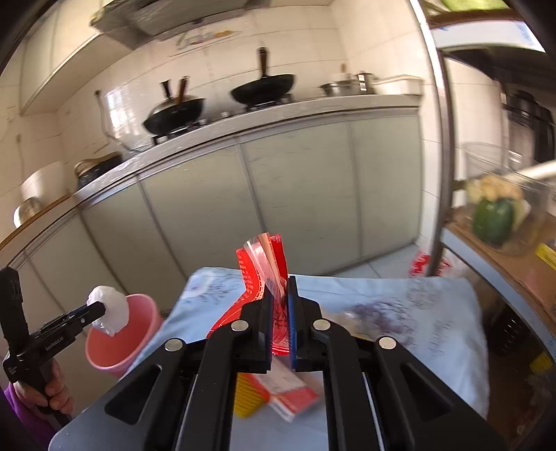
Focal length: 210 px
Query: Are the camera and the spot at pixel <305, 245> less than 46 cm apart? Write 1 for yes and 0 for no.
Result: 0
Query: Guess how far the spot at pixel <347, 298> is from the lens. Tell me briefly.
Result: 30.0 cm.
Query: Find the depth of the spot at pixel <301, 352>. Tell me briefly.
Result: It's 6.8 cm away.
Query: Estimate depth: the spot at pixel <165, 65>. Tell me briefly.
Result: Somewhere near 86.9 cm.
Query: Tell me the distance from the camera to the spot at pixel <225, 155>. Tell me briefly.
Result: The camera is 67.6 cm from the spot at pixel <225, 155>.
